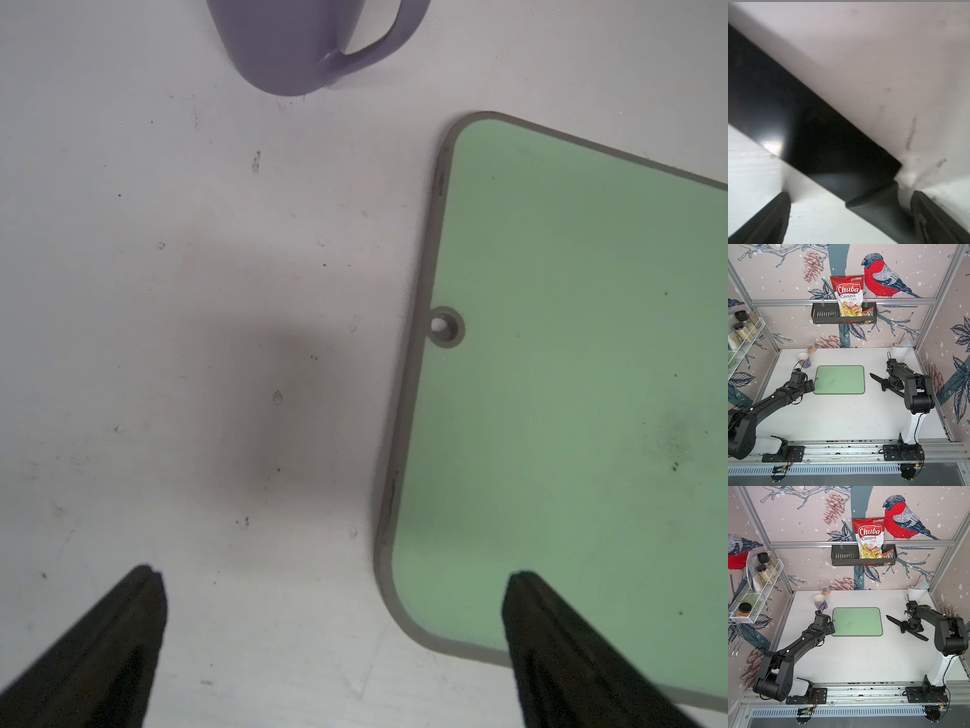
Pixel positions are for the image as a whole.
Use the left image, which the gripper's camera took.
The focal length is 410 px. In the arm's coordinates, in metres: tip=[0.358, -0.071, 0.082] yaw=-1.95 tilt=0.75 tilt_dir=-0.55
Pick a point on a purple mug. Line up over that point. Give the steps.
Purple mug: at (311, 44)
Where the gripper would land: (314, 543)
Offset right in the picture ≈ -0.005 m
Offset up in the picture ≈ 0.197 m
Picture right, in the arm's axes = (cos(yaw), sin(yaw)) = (cos(-1.95), sin(-1.95)) = (-0.370, -0.929)
Picture up, in the arm's axes = (-sin(yaw), cos(yaw)) = (0.929, -0.370)
Move = offset right × picture right + offset up × picture up = -0.005 × (-0.370, -0.929) + 0.197 × (0.929, -0.370) = (0.185, -0.068) m
Goal = tip + move = (0.358, -0.071) + (0.185, -0.068) = (0.543, -0.139) m
Length of the move = √(0.185² + (-0.068)²) = 0.197 m
Lined up before moving (within 0.02 m)? 0.197 ≥ 0.02, so no
